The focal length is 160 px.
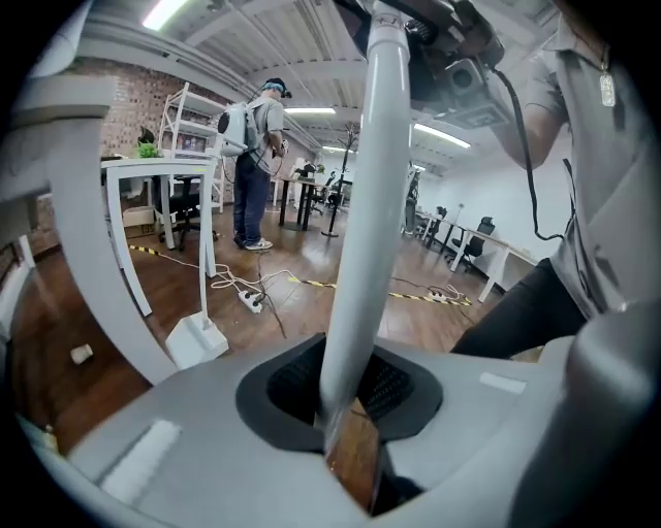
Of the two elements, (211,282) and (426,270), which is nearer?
(211,282)

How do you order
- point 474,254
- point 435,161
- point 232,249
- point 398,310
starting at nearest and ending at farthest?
point 398,310, point 232,249, point 474,254, point 435,161

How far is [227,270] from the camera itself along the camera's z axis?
106.9 centimetres

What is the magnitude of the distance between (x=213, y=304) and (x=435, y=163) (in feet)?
22.402

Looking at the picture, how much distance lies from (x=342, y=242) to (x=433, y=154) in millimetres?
5098

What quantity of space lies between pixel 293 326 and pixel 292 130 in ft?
19.415

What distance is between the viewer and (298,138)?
4653mm

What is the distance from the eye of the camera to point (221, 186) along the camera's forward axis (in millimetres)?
2323

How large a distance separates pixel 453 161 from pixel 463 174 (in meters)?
1.033

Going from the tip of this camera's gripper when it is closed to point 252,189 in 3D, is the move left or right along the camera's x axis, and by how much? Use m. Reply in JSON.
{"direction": "left", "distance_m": 0.732}

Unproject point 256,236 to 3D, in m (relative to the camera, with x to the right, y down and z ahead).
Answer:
(-0.767, -0.228, 1.506)

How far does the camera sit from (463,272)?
90.56 inches

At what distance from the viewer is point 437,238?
169.44 inches

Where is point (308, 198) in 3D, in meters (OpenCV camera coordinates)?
(-0.356, -0.936, 2.310)

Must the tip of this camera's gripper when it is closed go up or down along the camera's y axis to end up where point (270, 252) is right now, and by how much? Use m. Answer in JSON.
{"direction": "up", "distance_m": 0.121}

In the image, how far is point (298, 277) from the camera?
1.226m

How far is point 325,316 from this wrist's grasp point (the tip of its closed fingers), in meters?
0.854

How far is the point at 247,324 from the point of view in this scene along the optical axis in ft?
2.356

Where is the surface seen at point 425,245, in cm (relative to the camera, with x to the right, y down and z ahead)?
(232.6, -31.8, 352.6)

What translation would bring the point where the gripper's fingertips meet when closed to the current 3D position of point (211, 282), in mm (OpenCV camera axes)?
(-838, 109, 807)

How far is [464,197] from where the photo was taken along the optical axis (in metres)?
3.297

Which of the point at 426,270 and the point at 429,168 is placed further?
the point at 429,168

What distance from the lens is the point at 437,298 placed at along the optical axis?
131.5cm

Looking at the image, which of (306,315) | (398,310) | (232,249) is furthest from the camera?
(232,249)

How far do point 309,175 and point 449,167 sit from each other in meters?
5.225

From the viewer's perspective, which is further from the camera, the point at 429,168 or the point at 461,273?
the point at 429,168

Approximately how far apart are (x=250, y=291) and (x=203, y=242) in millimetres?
565
